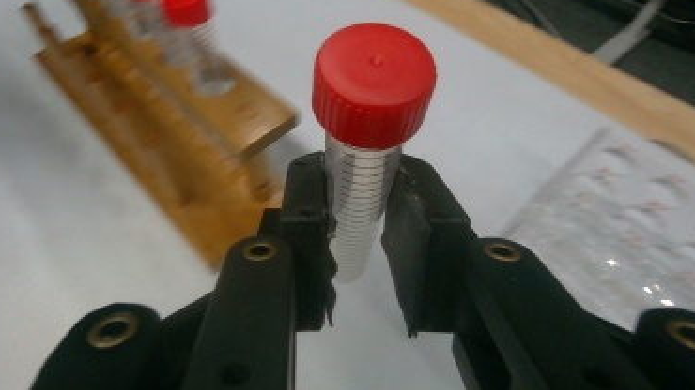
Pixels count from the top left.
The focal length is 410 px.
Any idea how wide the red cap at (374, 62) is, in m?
0.017 m
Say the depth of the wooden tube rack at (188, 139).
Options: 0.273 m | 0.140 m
0.273 m
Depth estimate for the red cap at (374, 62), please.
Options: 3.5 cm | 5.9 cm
5.9 cm
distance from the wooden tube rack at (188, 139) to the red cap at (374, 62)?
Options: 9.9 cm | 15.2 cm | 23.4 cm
23.4 cm
